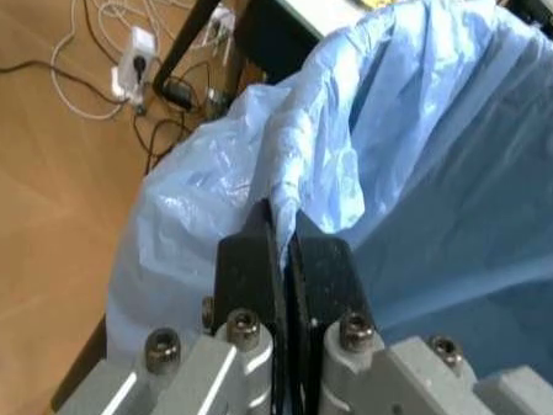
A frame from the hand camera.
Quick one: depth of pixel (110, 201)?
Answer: about 101.2 cm
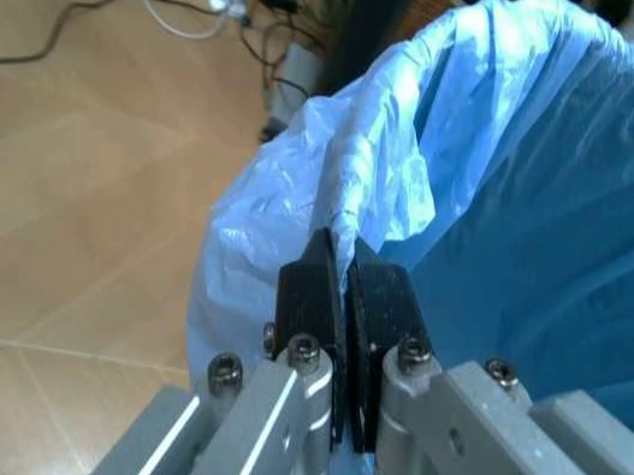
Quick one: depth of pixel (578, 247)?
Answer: about 19.6 cm
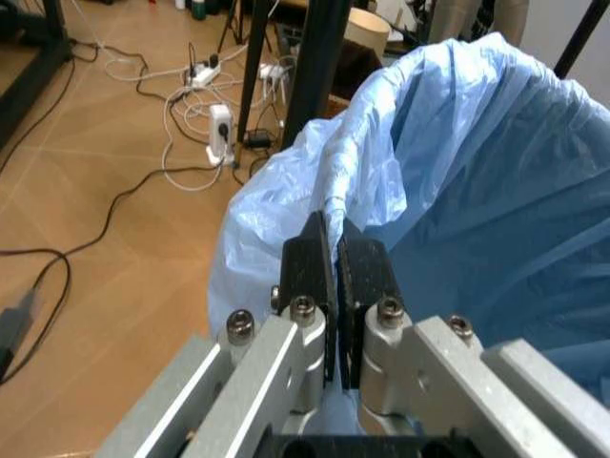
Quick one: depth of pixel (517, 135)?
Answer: about 17.3 cm
